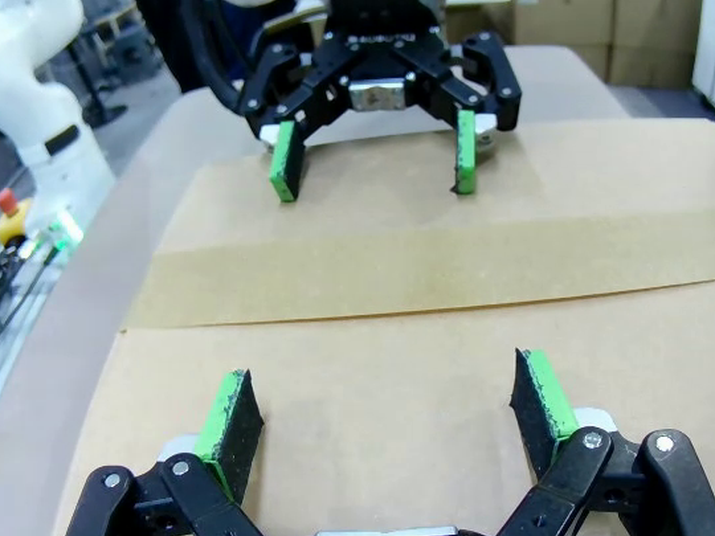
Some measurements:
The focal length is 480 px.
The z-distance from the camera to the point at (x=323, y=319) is 17.4 centimetres.
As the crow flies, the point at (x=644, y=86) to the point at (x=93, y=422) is 290.2 centimetres.
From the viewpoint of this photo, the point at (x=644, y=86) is 224.2 centimetres away.
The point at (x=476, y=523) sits 11.4 centimetres from the camera.
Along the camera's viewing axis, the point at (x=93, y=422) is 15.2 centimetres out.
